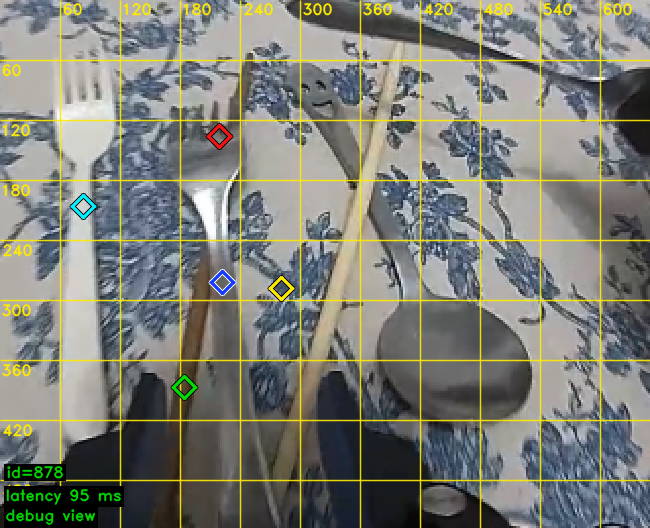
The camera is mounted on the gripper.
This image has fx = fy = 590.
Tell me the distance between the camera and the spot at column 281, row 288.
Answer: 183 millimetres
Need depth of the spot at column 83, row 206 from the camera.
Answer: 183 millimetres
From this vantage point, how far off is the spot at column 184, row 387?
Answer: 160 millimetres
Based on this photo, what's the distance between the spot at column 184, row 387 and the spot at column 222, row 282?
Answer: 35 millimetres
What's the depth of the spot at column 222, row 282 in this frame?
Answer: 176 millimetres
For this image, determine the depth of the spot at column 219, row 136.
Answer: 210 millimetres
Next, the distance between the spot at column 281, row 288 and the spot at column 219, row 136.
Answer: 66 millimetres
